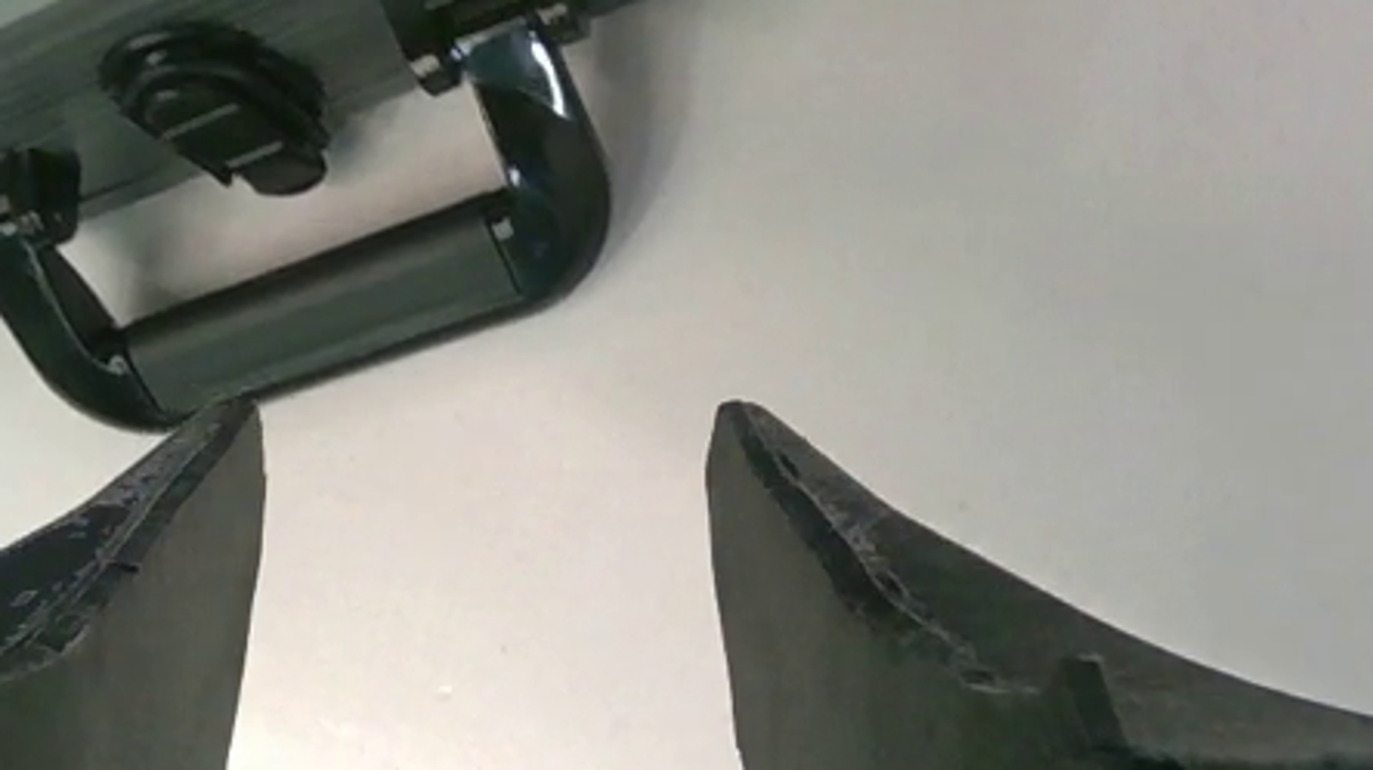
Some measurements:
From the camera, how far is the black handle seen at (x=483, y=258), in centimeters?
26.9cm.
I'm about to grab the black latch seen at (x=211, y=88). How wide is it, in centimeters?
2.7cm.
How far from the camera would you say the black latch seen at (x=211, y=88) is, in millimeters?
247mm.
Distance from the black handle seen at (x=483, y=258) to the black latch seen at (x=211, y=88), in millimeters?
63mm.
